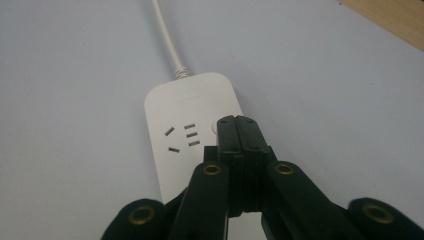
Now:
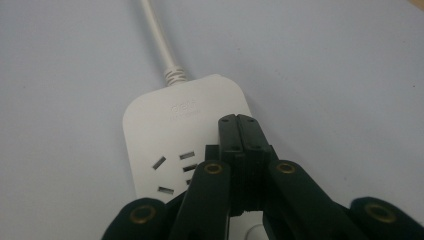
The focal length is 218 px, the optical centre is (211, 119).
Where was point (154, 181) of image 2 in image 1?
[166, 144]
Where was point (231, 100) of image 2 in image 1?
[222, 89]
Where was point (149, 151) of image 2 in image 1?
[162, 123]
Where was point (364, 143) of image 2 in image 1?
[331, 126]
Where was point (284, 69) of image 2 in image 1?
[267, 70]
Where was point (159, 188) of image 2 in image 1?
[169, 148]
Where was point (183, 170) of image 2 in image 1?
[186, 136]
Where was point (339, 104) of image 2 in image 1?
[311, 97]
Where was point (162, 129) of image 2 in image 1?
[172, 109]
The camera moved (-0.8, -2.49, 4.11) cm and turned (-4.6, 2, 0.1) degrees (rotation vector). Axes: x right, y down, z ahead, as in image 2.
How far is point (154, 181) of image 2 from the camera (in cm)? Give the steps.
Same point in image 1: (166, 144)
Lens distortion: small
Without the rotation = (166, 144) rotated by (4.6, -2, -0.1) degrees = (158, 127)
Disparity in y = 127 - 181 = -54 px
Pixels from centre = 127 - 119 = 8 px
Depth = (focal length * move down - pixels from centre * move ahead) / disparity = (218 * (-2.49) - 8 * 4.11) / (-54) = (-542.82 - 32.88) / (-54) = -575.7 / (-54) = 10.7 cm
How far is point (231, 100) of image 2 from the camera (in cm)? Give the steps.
Same point in image 1: (222, 89)
Lens distortion: small
Without the rotation = (222, 89) rotated by (4.6, -2, -0.1) degrees = (214, 71)
Disparity in y = 71 - 100 = -29 px
Pixels from centre = 71 - 119 = -48 px
Depth = (focal length * move down - pixels from centre * move ahead) / disparity = (218 * (-2.49) - (-48) * 4.11) / (-29) = (-542.82 - (-197.28)) / (-29) = -345.54 / (-29) = 11.9 cm
